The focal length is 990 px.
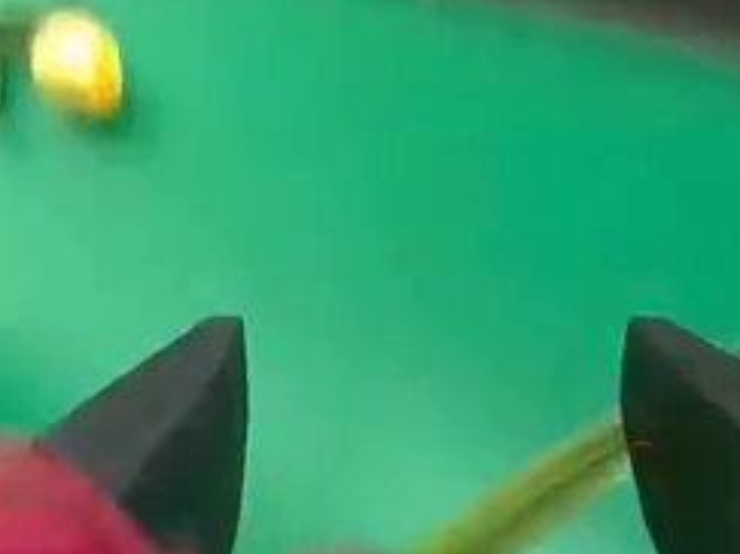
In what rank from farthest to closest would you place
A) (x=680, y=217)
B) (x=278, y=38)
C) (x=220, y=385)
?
1. (x=278, y=38)
2. (x=680, y=217)
3. (x=220, y=385)

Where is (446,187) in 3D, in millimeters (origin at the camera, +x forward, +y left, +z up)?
(368, -28, 34)

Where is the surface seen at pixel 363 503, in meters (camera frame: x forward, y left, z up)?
(0.312, 0.002, -0.069)

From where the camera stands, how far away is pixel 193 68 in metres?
0.45

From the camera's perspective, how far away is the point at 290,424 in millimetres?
335

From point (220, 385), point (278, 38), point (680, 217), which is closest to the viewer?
point (220, 385)

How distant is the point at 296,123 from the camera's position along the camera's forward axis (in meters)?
0.41

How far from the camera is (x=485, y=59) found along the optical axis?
396mm

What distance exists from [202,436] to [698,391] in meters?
0.04

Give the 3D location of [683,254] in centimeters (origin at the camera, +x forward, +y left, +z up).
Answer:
(32.3, -10.1, 0.8)

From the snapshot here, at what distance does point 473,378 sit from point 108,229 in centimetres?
17.6

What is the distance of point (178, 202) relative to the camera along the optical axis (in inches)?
16.04

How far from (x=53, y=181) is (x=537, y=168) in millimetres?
218

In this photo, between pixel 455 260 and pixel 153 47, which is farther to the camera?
pixel 153 47

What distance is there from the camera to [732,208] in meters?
0.33

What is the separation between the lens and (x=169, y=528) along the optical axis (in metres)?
0.08

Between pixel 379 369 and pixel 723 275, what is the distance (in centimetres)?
11.5

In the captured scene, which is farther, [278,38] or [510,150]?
[278,38]

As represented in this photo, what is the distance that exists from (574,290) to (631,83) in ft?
0.29

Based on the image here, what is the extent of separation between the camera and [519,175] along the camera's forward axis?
14.21 inches

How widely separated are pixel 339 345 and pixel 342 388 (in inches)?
0.65

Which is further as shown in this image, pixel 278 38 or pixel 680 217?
pixel 278 38

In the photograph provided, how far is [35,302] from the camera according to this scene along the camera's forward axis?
1.315 ft
